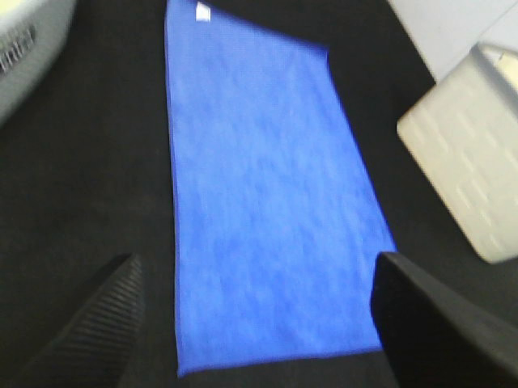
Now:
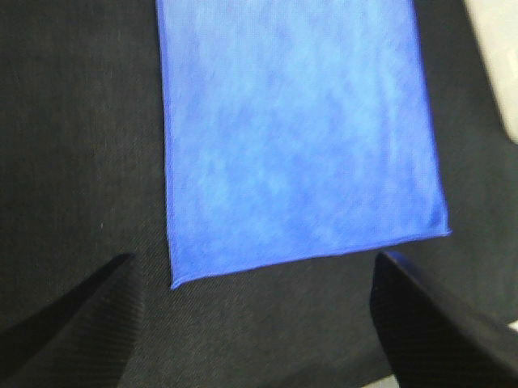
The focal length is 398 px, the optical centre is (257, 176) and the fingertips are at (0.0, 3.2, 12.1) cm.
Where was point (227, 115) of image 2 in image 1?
[220, 244]
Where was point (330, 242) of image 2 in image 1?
[315, 345]
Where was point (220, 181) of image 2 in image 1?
[216, 292]
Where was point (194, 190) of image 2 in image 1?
[196, 298]
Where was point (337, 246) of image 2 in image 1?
[322, 348]
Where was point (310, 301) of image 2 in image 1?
out of view
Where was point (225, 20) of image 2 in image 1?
[218, 182]
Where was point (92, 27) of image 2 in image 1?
[129, 193]
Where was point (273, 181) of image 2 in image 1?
[260, 293]
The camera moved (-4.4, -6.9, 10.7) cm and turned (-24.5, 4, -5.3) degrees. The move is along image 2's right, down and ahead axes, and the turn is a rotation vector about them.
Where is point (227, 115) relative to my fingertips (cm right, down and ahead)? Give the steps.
Match in image 1: (220, 244)
Lens distortion: small
Corrected for the turn = (220, 244) rotated by (24.5, -4, 5.3) degrees = (192, 66)
Parallax in y = 66 - 115 = -49 px
Pixels from centre = 66 - 176 = -110 px
Depth = (focal length * move down - pixels from centre * move ahead) / parallax = (398 * (-6.9) - (-110) * 10.7) / (-49) = (-2746.2 - (-1177)) / (-49) = -1569.2 / (-49) = 32.0 cm
Right of the camera = (x - centre x) * depth / focal length = (227 - 257) * 32.0 / 398 = -2.4 cm
Down from the camera = (y - centre y) * depth / focal length = (115 - 176) * 32.0 / 398 = -4.9 cm
Offset = (right, down, depth) - fingertips = (-2.4, -4.9, 32.0) - (0.0, 3.2, 12.1) = (-2.4, -8.1, 19.9) cm
Is that point where the fingertips would close? no
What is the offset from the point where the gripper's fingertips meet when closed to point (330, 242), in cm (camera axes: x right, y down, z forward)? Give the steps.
Match in image 1: (315, 345)
Lens distortion: small
Corrected for the turn = (315, 345) rotated by (24.5, -4, 5.3) degrees = (276, 168)
Parallax in y = 168 - 242 = -74 px
Pixels from centre = 168 - 176 = -8 px
Depth = (focal length * move down - pixels from centre * move ahead) / parallax = (398 * (-6.9) - (-8) * 10.7) / (-74) = (-2746.2 - (-85.6)) / (-74) = -2660.6 / (-74) = 36.0 cm
Right of the camera = (x - centre x) * depth / focal length = (330 - 257) * 36.0 / 398 = 6.6 cm
Down from the camera = (y - centre y) * depth / focal length = (242 - 176) * 36.0 / 398 = 6.0 cm
Offset = (right, down, depth) - fingertips = (6.6, 6.0, 36.0) - (0.0, 3.2, 12.1) = (6.6, 2.8, 23.9) cm
Is that point where the fingertips would close? no
